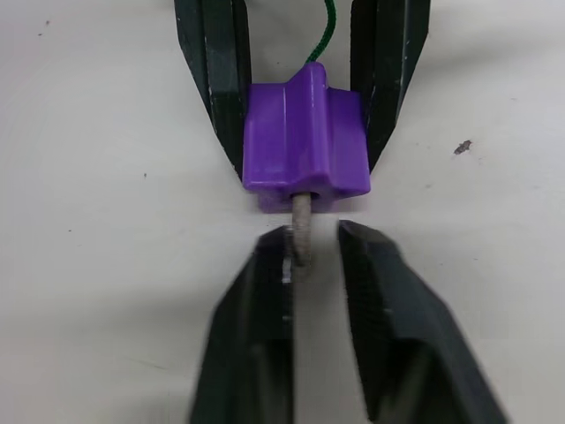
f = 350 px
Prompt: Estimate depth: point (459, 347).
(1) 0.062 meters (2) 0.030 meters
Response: (1) 0.062 meters

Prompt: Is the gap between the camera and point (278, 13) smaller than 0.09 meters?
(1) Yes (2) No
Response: (2) No

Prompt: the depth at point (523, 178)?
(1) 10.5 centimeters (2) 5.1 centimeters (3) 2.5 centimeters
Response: (1) 10.5 centimeters

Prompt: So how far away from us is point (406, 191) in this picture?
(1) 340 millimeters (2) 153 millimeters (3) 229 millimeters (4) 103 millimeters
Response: (4) 103 millimeters

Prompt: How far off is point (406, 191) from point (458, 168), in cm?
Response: 1.9 centimeters

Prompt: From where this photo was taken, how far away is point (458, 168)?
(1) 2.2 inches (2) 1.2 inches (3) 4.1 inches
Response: (3) 4.1 inches

